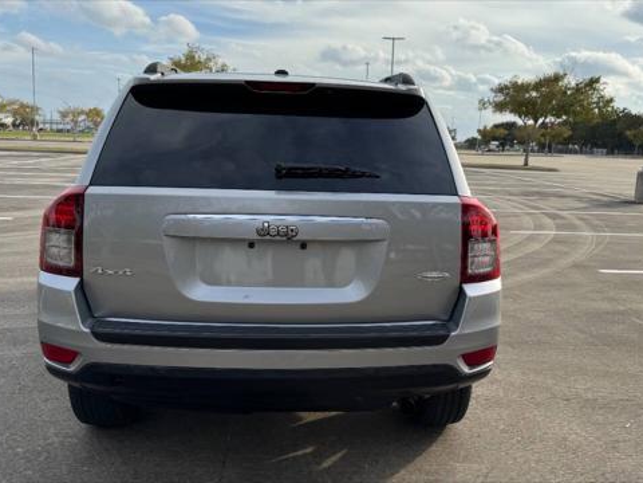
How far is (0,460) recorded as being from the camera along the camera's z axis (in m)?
3.01

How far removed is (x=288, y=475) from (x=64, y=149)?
39.7m

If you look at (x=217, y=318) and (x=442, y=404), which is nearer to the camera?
(x=217, y=318)

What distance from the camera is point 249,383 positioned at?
2431 millimetres

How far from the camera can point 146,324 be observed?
8.13 ft

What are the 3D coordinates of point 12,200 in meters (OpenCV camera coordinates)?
(-6.84, -0.90, 13.34)

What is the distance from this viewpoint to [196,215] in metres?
2.43

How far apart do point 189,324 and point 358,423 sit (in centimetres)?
144

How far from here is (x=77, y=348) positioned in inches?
99.1

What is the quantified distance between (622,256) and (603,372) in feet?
17.0

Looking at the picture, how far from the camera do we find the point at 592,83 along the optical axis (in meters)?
37.6

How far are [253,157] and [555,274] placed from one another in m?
6.09

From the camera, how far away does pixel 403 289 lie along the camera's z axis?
2.54 meters

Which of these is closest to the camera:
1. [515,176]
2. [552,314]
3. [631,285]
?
[552,314]

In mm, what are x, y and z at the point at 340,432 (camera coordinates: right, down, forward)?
(109, 1072, 3360)

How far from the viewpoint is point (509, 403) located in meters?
3.84

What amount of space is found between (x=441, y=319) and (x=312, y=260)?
630 mm

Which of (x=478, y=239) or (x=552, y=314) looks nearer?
(x=478, y=239)

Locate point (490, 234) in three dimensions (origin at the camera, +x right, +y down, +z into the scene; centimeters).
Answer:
(77, -3, 273)

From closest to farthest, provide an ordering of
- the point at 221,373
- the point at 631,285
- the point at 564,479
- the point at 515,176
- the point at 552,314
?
the point at 221,373, the point at 564,479, the point at 552,314, the point at 631,285, the point at 515,176

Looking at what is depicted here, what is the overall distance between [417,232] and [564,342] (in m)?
3.13

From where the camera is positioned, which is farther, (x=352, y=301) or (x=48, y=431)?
(x=48, y=431)

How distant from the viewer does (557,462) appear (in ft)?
10.2
